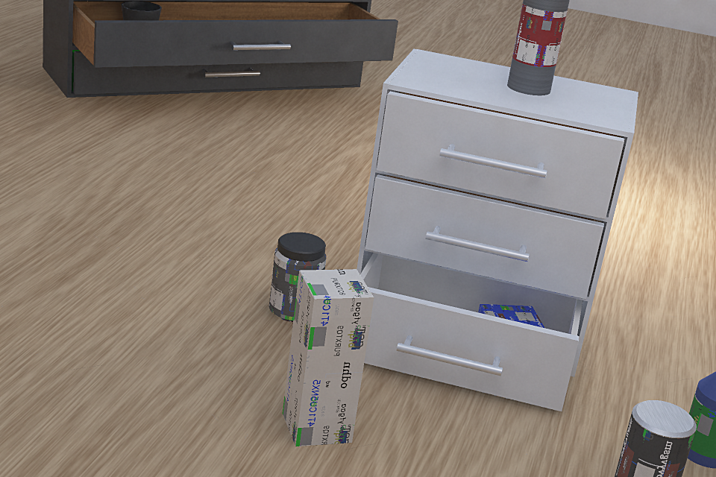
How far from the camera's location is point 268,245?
183.7 cm

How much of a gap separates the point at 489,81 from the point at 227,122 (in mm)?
904

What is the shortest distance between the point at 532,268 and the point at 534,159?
6.08 inches

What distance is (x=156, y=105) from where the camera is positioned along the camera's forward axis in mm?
2380

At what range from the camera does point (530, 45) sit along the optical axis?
59.03 inches

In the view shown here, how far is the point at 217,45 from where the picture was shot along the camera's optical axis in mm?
2295

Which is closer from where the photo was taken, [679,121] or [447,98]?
[447,98]

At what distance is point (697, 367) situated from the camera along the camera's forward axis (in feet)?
5.415

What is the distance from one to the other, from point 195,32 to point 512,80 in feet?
3.035

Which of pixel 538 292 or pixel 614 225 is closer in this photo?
pixel 538 292

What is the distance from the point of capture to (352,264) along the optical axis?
71.35 inches

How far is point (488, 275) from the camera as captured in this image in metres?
1.542

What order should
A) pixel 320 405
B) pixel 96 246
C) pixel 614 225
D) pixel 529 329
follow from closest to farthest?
pixel 320 405
pixel 529 329
pixel 96 246
pixel 614 225

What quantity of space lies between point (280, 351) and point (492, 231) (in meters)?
0.331

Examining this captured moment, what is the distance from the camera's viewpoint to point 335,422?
1.350 m

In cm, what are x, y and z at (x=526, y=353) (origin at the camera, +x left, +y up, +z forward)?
(-21.7, -14.9, 146.0)

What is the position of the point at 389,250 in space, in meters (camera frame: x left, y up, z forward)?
(-0.044, -0.016, 1.564)

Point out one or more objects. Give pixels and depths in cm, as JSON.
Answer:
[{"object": "box", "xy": [327, 356], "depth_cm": 130.3}]
